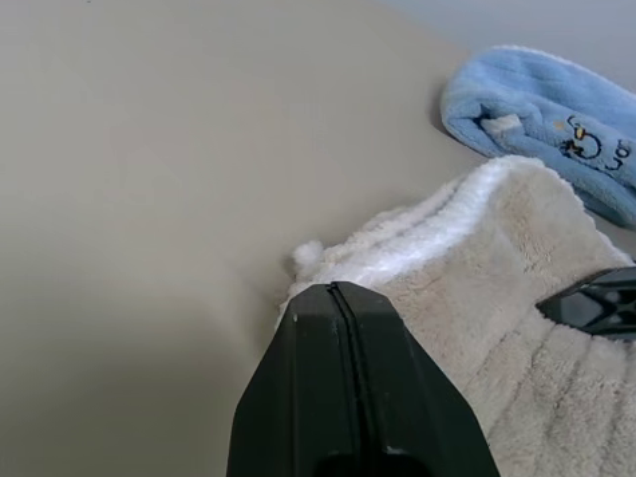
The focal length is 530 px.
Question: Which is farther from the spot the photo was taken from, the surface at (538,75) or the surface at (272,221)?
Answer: surface at (538,75)

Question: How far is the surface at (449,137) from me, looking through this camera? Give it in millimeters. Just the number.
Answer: 365

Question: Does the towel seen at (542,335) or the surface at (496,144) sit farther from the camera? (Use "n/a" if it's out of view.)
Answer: surface at (496,144)

